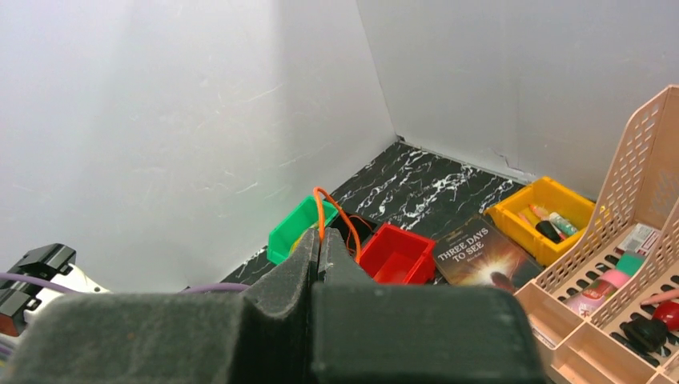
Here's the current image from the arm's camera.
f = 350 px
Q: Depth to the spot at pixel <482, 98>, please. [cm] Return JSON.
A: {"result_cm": 76.0}
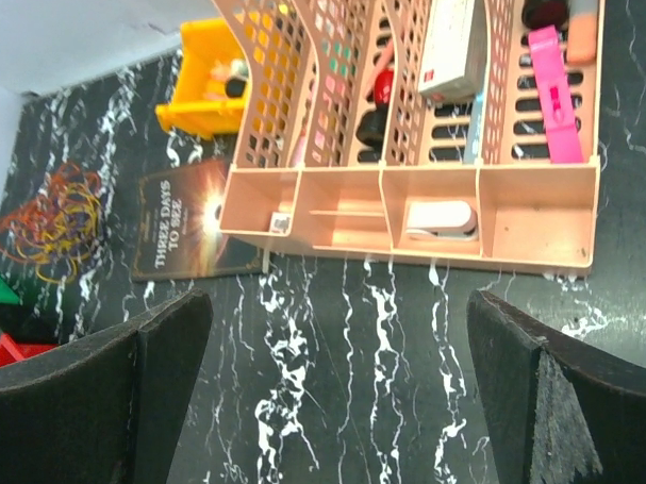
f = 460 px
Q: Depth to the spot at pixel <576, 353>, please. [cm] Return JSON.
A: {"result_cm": 8.6}
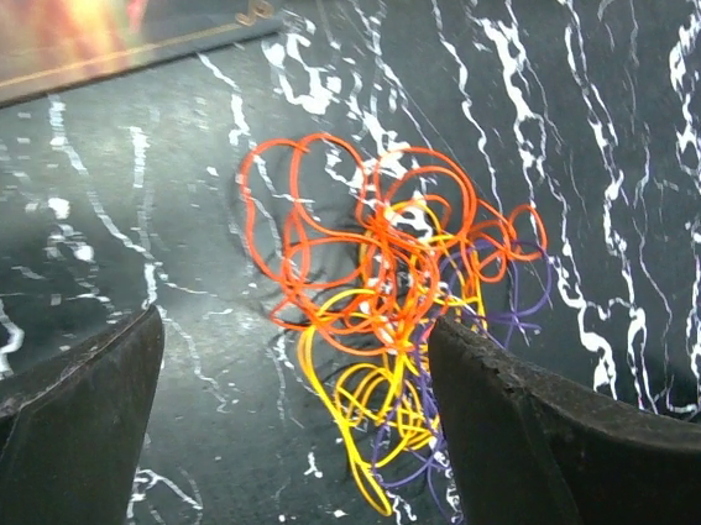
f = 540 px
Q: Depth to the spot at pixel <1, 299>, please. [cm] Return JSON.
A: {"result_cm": 21.2}
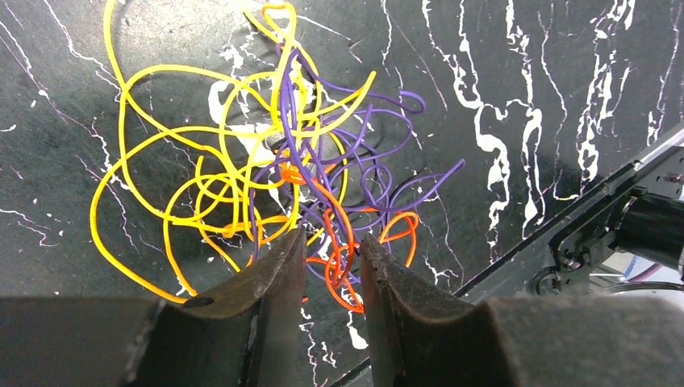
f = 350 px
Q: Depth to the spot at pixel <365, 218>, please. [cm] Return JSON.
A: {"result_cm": 22.0}
